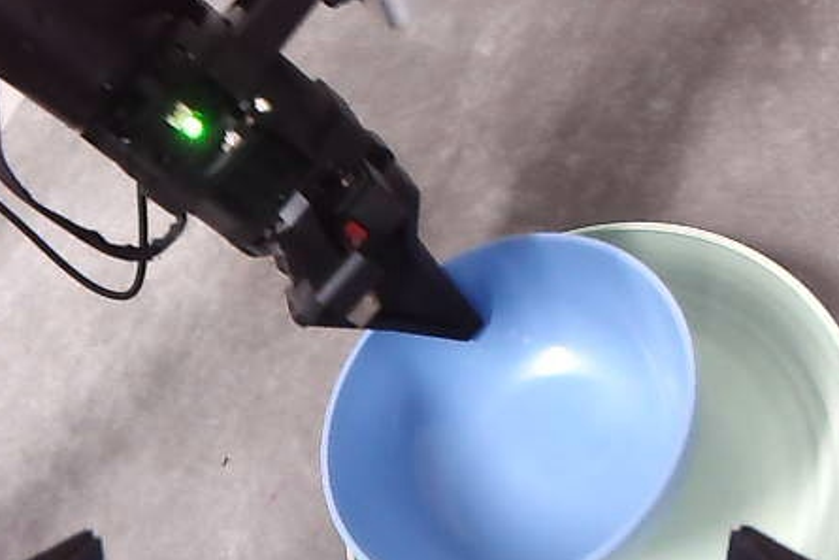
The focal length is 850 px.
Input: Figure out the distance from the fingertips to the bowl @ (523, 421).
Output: 21.9 cm
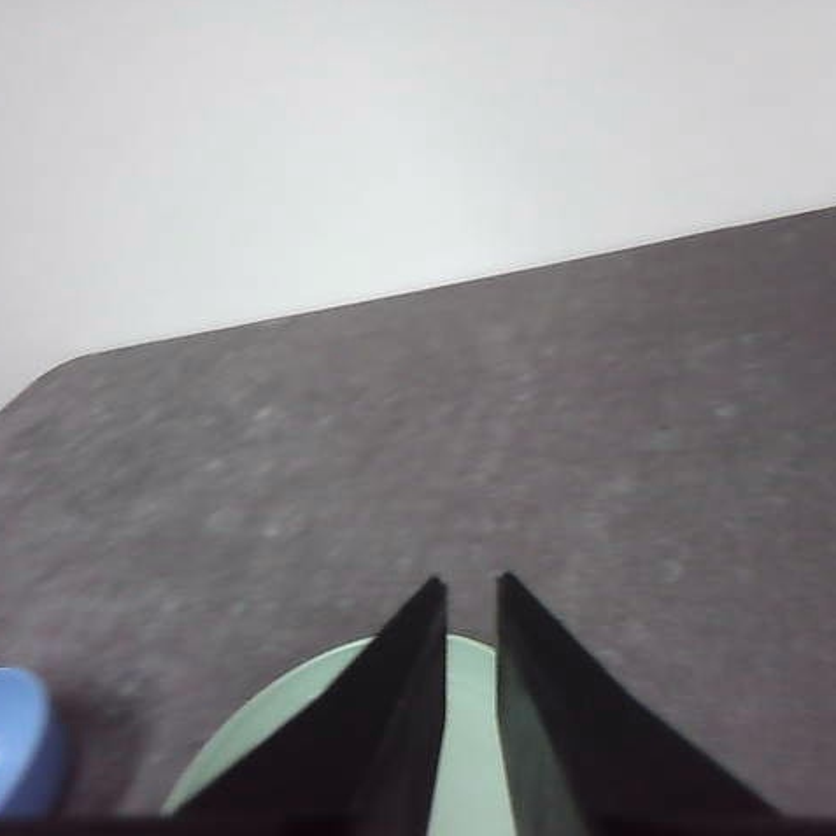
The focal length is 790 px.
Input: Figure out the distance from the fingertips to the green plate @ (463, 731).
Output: 28.5 cm
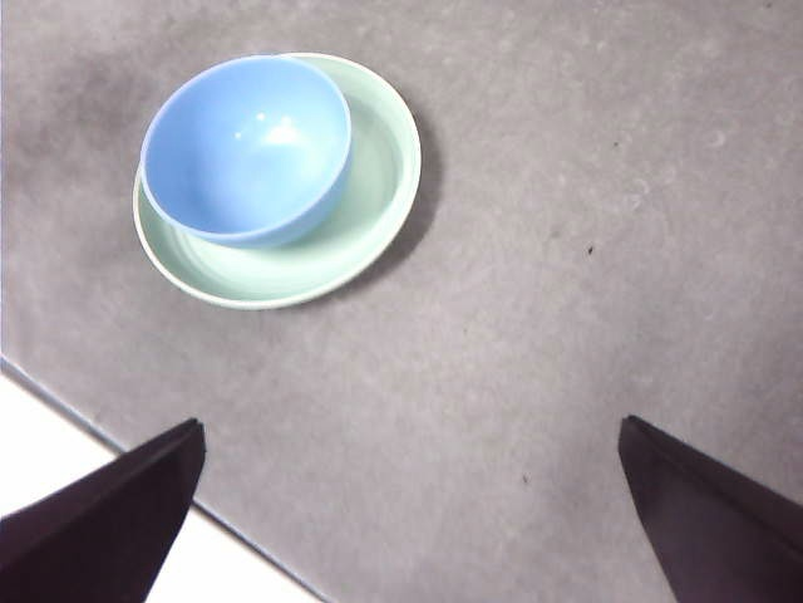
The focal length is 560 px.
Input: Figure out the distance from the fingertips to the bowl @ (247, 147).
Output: 33.3 cm
